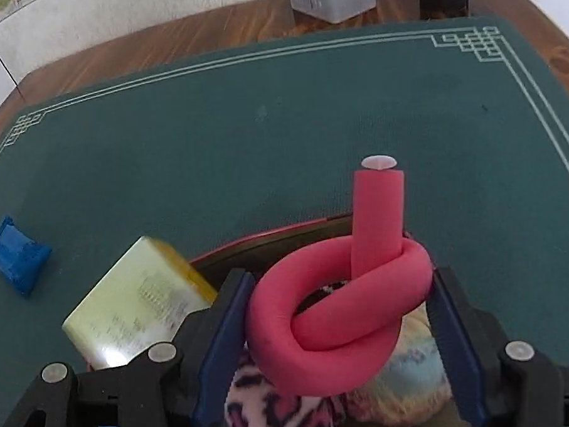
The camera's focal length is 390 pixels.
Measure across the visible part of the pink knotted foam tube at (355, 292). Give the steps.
True size ≈ 3.9 cm
Endpoints: (304, 247), (399, 330)
Size in pixels = √((399 − 304)² + (330 − 247)²) = 126 px
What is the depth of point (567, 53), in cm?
36.7
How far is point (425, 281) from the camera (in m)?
0.106
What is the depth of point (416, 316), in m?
0.149
